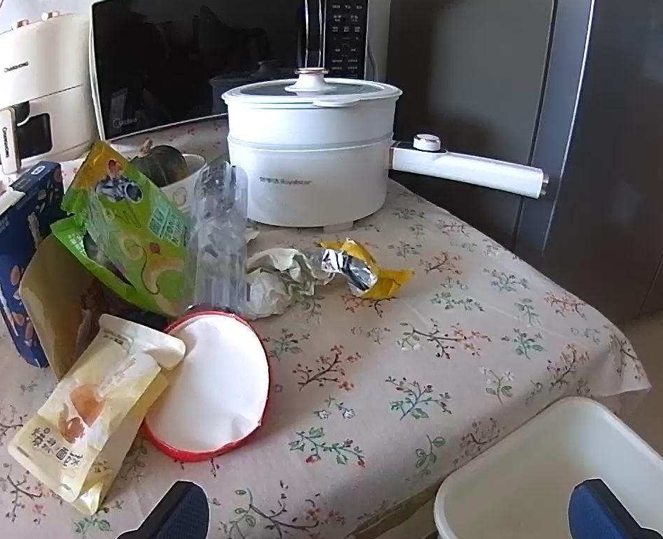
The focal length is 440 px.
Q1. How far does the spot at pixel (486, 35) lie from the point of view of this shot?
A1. 0.640 m

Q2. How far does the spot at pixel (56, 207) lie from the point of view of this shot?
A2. 0.319 m

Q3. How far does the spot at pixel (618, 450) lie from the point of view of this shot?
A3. 0.332 m

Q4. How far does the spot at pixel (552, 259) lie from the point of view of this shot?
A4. 0.631 m

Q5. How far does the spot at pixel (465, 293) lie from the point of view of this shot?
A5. 0.441 m

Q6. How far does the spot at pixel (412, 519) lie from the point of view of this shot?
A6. 0.318 m

